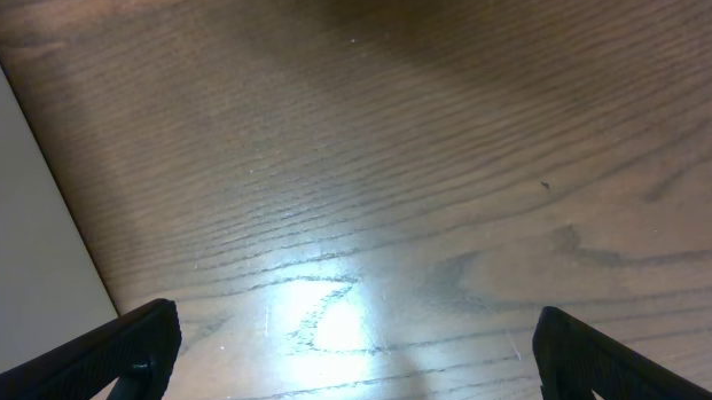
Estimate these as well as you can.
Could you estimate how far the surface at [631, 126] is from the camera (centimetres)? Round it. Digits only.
20

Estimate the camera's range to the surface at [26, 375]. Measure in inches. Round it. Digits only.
2

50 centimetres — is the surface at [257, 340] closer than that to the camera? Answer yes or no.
Yes

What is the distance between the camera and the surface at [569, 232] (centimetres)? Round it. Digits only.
22

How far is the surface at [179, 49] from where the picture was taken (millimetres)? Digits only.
199

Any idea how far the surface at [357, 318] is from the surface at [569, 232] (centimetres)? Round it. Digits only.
14

